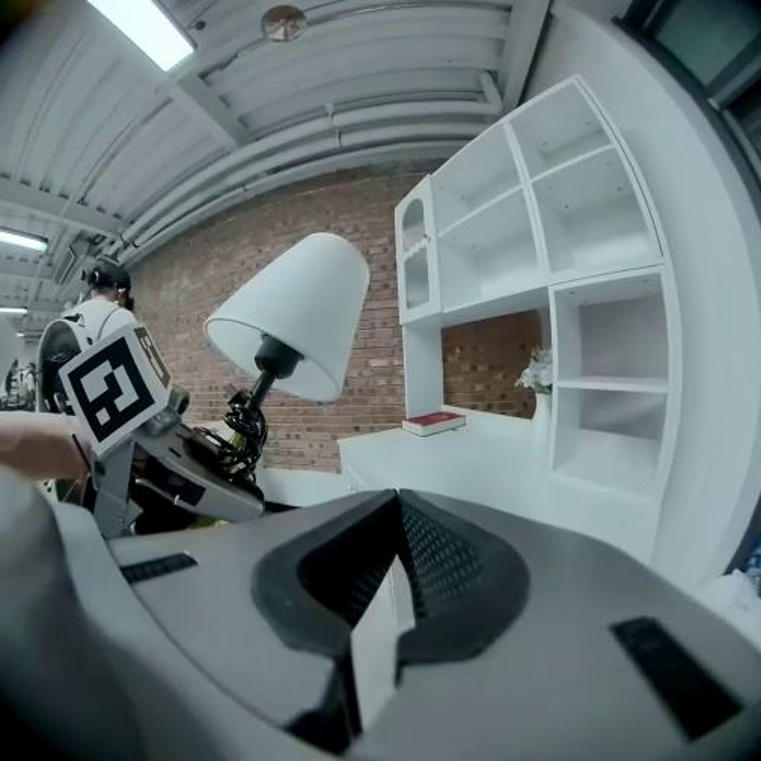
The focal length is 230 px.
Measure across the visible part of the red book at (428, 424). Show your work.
True size ≈ 28.1 cm
Endpoints: (406, 429), (464, 417)
Size in the image = √((464 - 406)² + (429 - 417)²) = 59 px
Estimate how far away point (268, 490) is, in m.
1.489
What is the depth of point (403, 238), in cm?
99.2
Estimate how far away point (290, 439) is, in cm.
145.7
